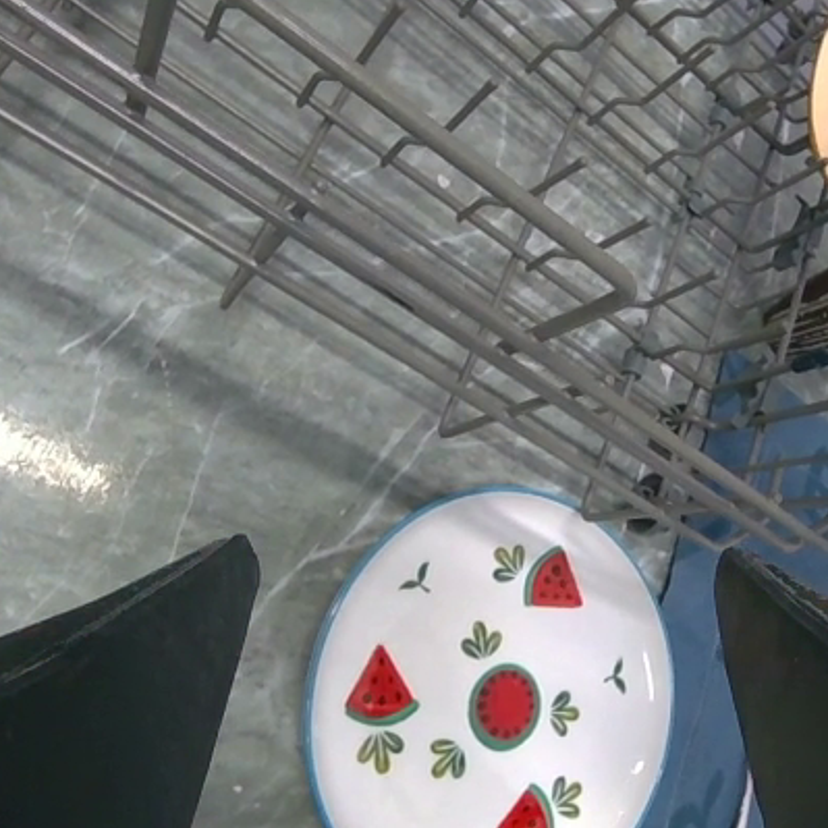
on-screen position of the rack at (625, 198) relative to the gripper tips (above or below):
above
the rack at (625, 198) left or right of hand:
right
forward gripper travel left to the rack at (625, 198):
37.2 cm
